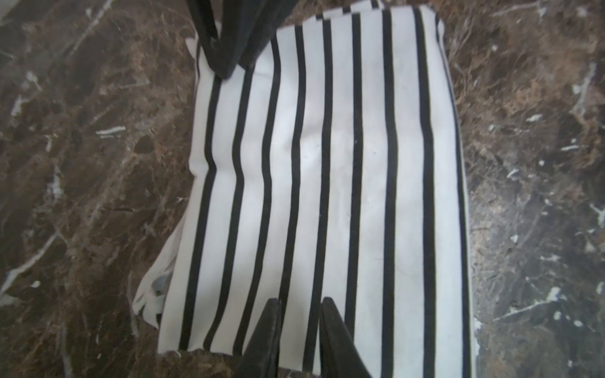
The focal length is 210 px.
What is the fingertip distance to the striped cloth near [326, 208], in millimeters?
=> The distance separating the striped cloth near [326, 208] from the fingertips is 51 millimeters.
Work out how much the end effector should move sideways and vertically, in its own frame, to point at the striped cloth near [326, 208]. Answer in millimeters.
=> In the gripper's frame, pointing the fingers straight at the striped cloth near [326, 208] calls for a shift of 15 millimeters right and 23 millimeters up.
